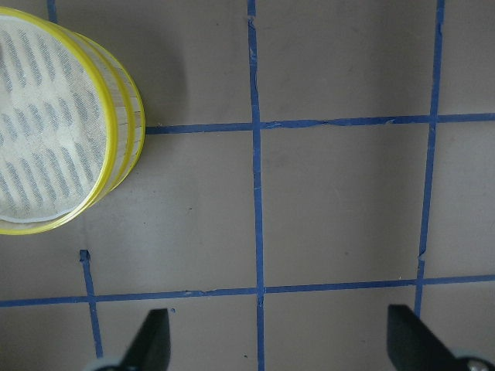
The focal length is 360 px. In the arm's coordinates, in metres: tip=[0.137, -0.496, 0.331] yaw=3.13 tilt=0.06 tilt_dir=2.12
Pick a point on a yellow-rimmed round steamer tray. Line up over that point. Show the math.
Yellow-rimmed round steamer tray: at (73, 115)
Where the gripper would land: (250, 188)
Error right in the image ≈ -0.188 m
Error up in the image ≈ 0.100 m
Image right, in the arm's axes = (cos(yaw), sin(yaw)) = (cos(3.13), sin(3.13)) = (-1.000, 0.012)
Image up, in the arm's axes = (-sin(yaw), cos(yaw)) = (-0.012, -1.000)
Move = error right × image right + error up × image up = -0.188 × (-1.000, 0.012) + 0.100 × (-0.012, -1.000) = (0.187, -0.102) m
Target = tip + move = (0.137, -0.496) + (0.187, -0.102) = (0.324, -0.598) m
Distance to move = √(0.187² + (-0.102)²) = 0.213 m
Already lined up (within 0.02 m)? 0.213 ≥ 0.02, so no
